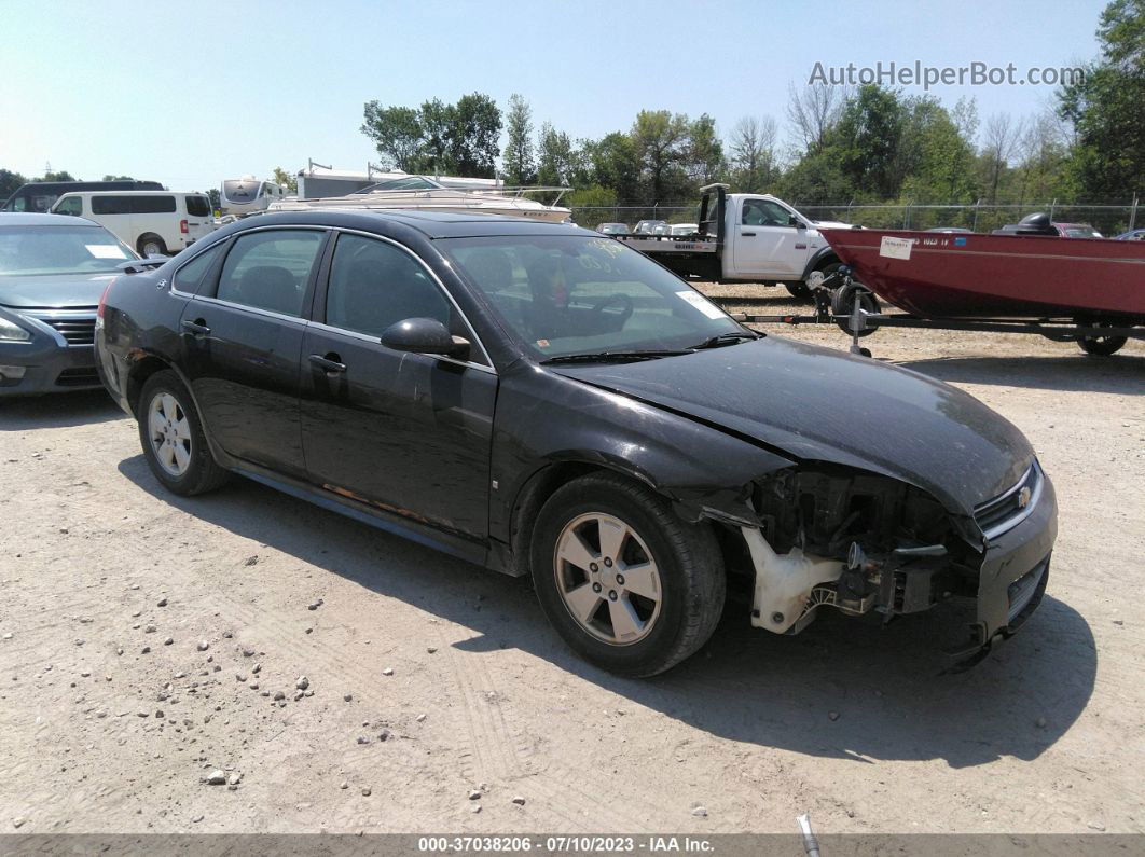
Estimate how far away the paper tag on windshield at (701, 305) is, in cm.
451.2
